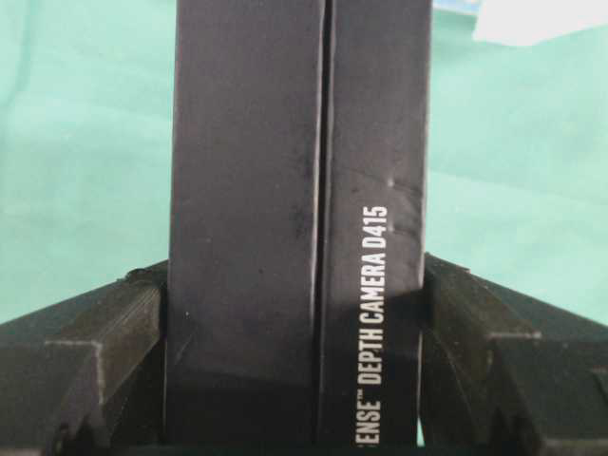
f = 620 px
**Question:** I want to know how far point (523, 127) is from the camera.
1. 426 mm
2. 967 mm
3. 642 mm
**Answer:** 1.

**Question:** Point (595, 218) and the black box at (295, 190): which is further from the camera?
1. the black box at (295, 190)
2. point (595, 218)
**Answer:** 2.

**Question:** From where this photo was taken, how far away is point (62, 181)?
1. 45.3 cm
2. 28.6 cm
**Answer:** 1.

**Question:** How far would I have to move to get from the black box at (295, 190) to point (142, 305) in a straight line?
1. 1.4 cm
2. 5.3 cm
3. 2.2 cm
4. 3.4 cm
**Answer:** 4.

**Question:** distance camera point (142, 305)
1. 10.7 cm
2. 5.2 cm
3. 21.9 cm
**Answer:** 1.

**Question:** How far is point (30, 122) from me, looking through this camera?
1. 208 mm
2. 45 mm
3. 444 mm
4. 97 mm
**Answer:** 3.

